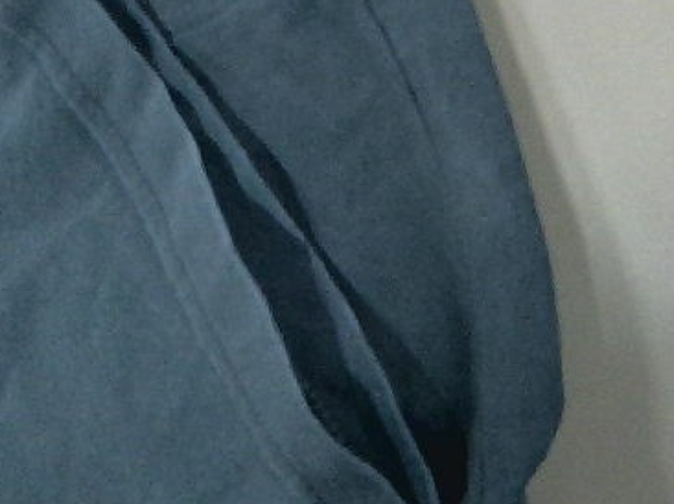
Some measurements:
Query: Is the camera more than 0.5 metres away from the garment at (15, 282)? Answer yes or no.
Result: no
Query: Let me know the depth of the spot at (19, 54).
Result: approx. 0.209 metres
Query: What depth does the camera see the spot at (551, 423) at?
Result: approx. 0.156 metres
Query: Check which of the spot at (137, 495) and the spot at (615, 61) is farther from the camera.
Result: the spot at (137, 495)
